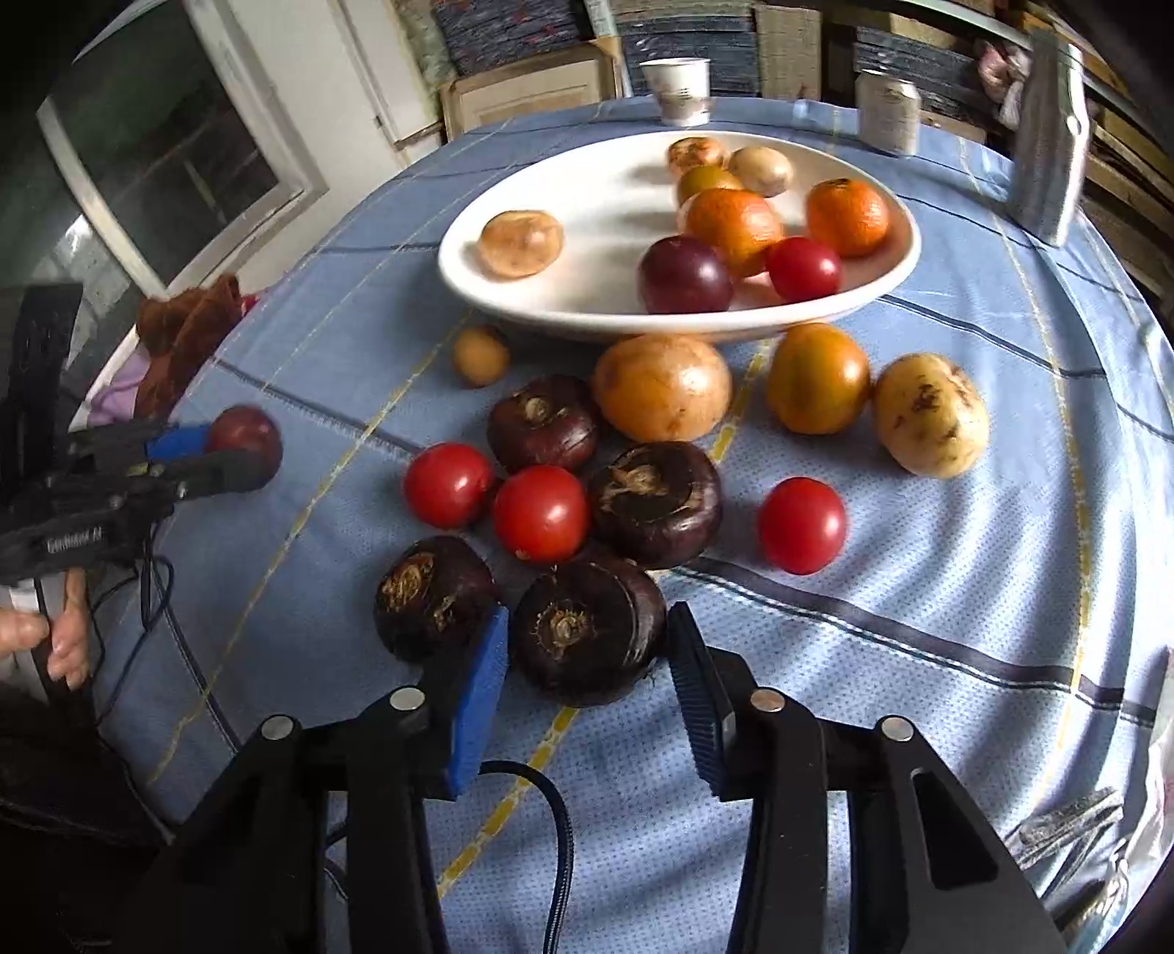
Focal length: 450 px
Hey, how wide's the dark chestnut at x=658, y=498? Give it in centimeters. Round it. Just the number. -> 4
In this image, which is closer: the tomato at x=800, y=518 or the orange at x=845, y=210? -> tomato
